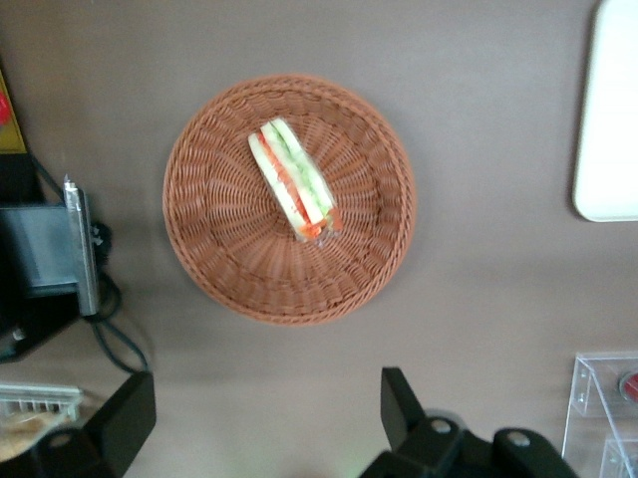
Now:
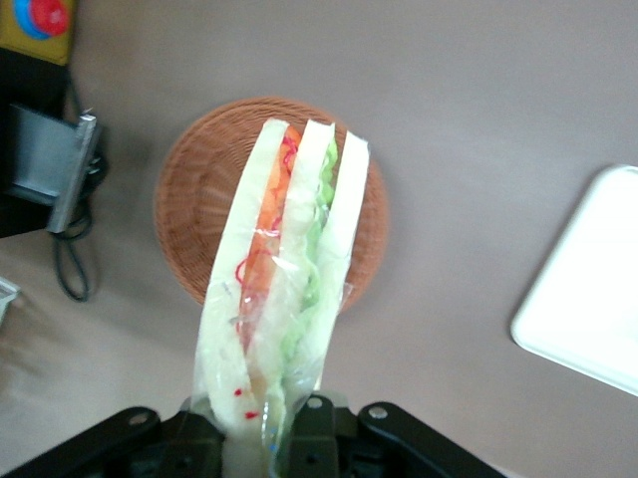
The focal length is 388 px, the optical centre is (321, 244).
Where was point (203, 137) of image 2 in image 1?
[189, 156]
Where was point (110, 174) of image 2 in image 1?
[116, 238]
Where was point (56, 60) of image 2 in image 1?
[16, 149]
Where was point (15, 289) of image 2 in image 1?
[78, 390]
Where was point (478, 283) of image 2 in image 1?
[522, 176]
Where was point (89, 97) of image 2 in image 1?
[62, 171]
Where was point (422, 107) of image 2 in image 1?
[388, 26]
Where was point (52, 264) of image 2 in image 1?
[101, 350]
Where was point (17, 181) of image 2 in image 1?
[32, 283]
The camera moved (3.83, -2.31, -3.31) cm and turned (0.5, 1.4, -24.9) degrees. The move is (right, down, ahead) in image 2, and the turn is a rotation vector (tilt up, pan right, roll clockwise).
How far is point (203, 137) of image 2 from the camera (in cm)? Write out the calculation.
Same point in image 1: (189, 156)
Lens distortion: small
Without the rotation = (189, 156) rotated by (-0.5, -1.4, 24.9) degrees = (228, 109)
Disparity in y = 109 − 137 = -28 px
Pixels from centre = 109 − 244 = -135 px
Depth = (focal length × move down − pixels from centre × move ahead) / disparity = (388 × (-2.31) − (-135) × (-3.31)) / (-28) = (-896.28 − 446.85) / (-28) = -1343.13 / (-28) = 48.0 cm
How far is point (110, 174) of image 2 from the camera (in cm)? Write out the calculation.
Same point in image 1: (116, 238)
Lens distortion: small
Without the rotation = (116, 238) rotated by (-0.5, -1.4, 24.9) degrees = (125, 152)
Disparity in y = 152 − 174 = -22 px
Pixels from centre = 152 − 244 = -92 px
Depth = (focal length × move down − pixels from centre × move ahead) / disparity = (388 × (-2.31) − (-92) × (-3.31)) / (-22) = (-896.28 − 304.52) / (-22) = -1200.8 / (-22) = 54.6 cm
